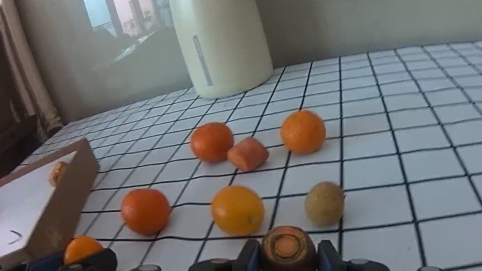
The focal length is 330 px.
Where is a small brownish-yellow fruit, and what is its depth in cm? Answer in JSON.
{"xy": [324, 202], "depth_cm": 19.2}
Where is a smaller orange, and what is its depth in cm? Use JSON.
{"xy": [213, 139], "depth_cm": 29.4}
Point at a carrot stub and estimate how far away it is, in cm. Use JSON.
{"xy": [247, 155], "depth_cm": 26.9}
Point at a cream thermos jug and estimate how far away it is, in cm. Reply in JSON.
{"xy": [218, 26], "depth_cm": 41.8}
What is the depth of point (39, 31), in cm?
57.9
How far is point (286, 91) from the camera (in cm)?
43.7
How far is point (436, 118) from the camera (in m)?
0.28
